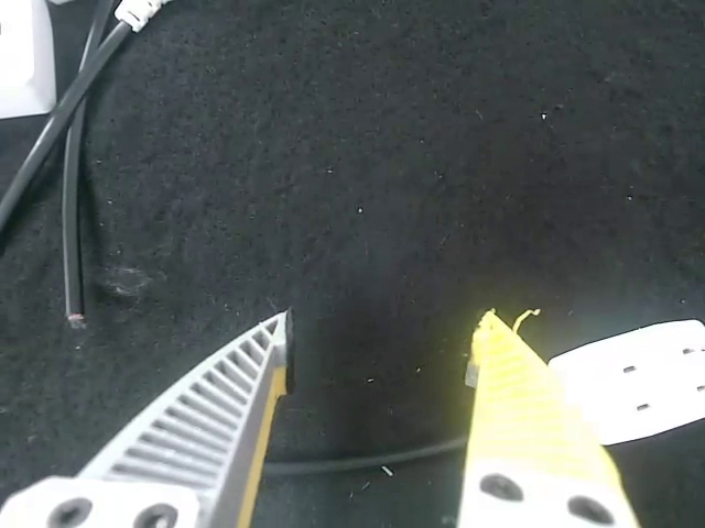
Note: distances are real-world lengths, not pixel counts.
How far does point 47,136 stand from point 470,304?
0.150 meters

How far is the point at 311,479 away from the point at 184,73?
0.474ft

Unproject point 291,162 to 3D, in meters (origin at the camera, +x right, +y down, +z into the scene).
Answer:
(-0.017, -0.034, 0.177)

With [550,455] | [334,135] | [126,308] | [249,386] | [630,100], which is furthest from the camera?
[630,100]

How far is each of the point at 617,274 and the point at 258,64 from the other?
152mm

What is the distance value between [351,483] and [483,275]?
0.267 feet

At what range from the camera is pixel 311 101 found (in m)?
0.184

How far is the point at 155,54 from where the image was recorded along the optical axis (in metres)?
0.181

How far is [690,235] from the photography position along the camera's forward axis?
19.0cm

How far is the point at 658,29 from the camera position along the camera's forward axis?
0.700ft

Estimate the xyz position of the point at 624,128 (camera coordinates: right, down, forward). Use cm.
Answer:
(11.2, -5.1, 19.8)

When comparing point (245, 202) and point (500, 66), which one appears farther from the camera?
point (500, 66)

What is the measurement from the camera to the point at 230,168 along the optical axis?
174 millimetres

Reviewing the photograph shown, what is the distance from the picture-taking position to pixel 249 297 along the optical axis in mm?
164

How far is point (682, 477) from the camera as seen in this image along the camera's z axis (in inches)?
6.57

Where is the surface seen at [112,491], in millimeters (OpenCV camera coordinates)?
(-33, 34, 72)

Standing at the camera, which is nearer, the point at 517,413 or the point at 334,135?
the point at 517,413

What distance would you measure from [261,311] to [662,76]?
18.9 centimetres

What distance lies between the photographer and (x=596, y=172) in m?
0.192

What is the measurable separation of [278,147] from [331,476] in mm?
111

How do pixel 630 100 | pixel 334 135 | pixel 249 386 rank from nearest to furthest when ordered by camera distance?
pixel 249 386, pixel 334 135, pixel 630 100

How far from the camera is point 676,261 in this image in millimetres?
187

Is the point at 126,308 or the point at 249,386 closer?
the point at 249,386
